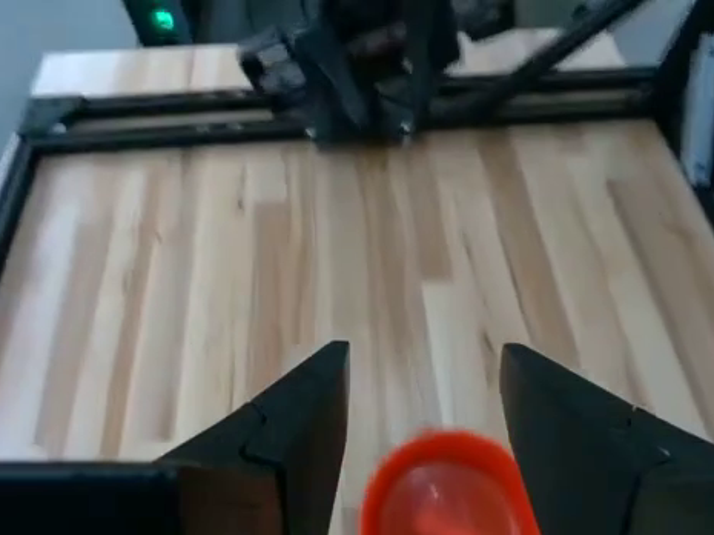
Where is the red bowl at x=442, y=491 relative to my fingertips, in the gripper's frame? right by 2.7 cm / down by 19.8 cm / forward by 17.7 cm
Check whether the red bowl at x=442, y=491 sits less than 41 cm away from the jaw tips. yes
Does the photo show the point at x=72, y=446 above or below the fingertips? below
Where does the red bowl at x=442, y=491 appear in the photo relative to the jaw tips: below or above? below
